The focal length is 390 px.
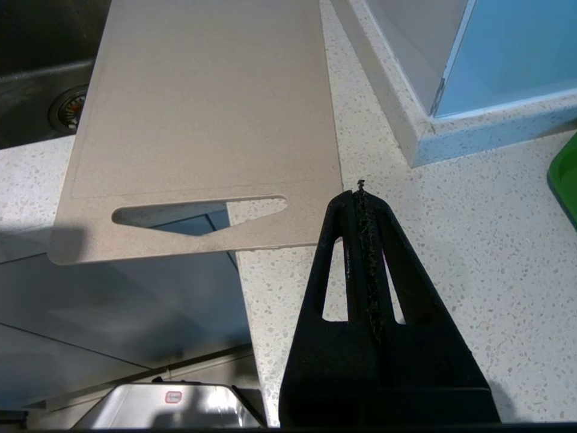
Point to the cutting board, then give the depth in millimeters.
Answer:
[205,102], 392 millimeters

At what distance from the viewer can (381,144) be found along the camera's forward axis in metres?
0.353

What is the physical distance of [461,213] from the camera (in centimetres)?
31.9

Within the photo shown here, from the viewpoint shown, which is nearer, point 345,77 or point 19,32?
point 345,77

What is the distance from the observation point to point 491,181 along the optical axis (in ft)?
1.082

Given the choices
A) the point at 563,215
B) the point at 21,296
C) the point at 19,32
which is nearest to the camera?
the point at 563,215

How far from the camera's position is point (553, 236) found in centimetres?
30.5

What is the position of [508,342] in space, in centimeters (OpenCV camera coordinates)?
(16.1, 9.2, 27.2)

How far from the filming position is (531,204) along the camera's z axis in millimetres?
318

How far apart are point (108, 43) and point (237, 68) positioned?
0.154 metres

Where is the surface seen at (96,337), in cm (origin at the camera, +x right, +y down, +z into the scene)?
(-30.5, 19.3, 64.5)

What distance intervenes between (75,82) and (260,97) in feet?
1.695

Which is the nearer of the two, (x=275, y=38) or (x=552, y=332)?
(x=552, y=332)

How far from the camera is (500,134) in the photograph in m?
0.326

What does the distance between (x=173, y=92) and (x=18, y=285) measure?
25.7cm

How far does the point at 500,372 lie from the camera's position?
0.865 ft

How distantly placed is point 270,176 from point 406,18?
0.550 ft

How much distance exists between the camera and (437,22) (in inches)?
9.97
